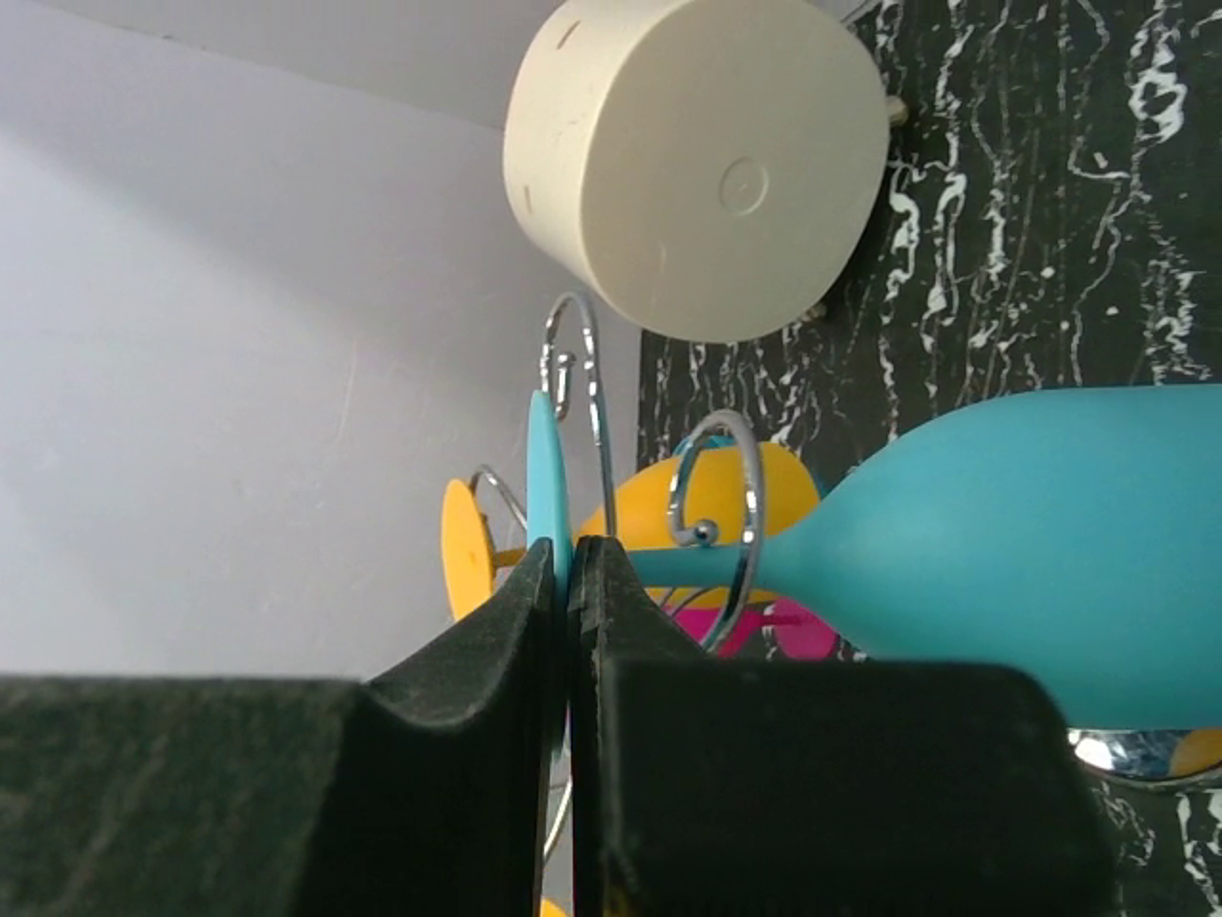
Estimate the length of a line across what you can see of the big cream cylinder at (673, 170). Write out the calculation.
True size ≈ 28.0 cm
Opposite edges: (505, 170), (881, 170)
Size in pixels = 881 - 505 = 376 px
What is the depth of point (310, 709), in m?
0.032
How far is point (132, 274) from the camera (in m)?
0.684
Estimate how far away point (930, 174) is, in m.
0.527
